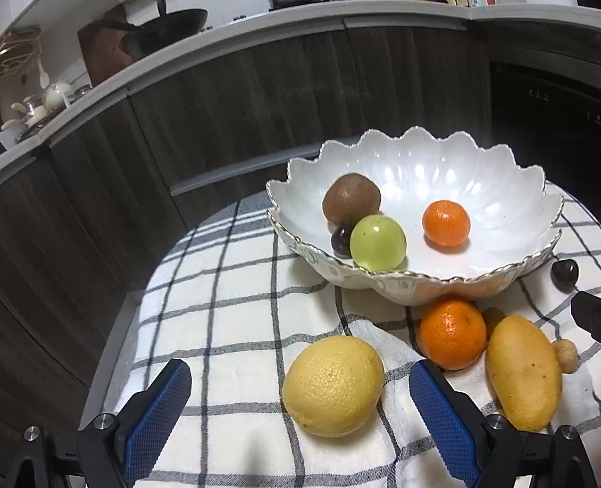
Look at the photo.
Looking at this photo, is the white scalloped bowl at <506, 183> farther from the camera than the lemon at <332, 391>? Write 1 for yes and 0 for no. 1
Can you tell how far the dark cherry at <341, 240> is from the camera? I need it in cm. 25.9 cm
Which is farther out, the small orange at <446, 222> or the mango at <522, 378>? the small orange
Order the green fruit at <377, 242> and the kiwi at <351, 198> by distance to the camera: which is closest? the green fruit
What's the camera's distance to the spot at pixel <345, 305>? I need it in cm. 22.0 cm
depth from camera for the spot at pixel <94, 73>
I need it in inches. 37.0 in
